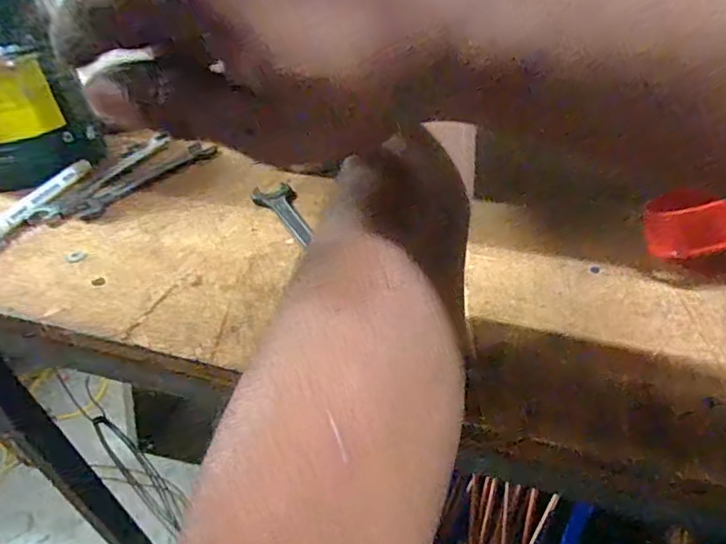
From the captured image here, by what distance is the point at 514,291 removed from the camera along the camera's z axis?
303 mm

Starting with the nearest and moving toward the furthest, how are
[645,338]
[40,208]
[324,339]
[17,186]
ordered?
[324,339] → [645,338] → [40,208] → [17,186]

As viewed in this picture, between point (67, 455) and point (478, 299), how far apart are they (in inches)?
20.60

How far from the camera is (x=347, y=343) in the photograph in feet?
0.63

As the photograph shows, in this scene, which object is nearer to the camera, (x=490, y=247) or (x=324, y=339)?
(x=324, y=339)

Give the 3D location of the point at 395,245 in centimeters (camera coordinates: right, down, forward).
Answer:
(1.4, -0.9, 21.7)

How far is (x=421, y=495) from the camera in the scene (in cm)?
19.4

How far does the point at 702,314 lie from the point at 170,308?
0.28m

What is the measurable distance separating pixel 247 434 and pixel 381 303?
64mm

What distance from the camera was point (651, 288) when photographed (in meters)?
0.29

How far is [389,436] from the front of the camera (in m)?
0.19

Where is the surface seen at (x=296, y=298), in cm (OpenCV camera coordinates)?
(-2.3, 1.1, 21.2)

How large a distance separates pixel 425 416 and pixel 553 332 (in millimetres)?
105

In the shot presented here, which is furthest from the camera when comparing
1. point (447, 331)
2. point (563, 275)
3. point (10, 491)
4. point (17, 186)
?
point (10, 491)

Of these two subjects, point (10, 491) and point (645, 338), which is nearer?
point (645, 338)

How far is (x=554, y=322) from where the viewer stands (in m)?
0.28

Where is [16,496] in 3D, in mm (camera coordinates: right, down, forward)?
(-673, 450, 1161)

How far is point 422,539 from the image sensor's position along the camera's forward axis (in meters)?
0.19

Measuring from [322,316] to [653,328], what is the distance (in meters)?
0.17

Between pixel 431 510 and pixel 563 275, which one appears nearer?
pixel 431 510

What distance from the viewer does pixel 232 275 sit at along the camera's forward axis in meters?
0.35

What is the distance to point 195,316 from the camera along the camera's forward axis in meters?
0.32

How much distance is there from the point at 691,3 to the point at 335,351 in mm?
151
